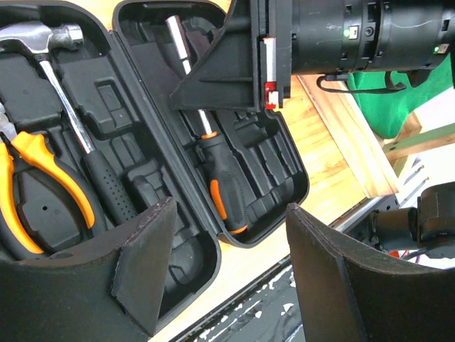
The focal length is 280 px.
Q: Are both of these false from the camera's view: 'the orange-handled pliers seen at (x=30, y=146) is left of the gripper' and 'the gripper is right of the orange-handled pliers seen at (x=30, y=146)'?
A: No.
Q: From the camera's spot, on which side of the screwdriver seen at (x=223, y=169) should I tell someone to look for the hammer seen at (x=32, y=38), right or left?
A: Left.
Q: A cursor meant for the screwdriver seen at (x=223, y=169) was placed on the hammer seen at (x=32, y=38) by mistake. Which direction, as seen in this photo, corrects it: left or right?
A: Right.
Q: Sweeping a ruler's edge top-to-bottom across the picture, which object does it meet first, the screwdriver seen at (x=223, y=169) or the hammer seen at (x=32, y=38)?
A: The hammer.
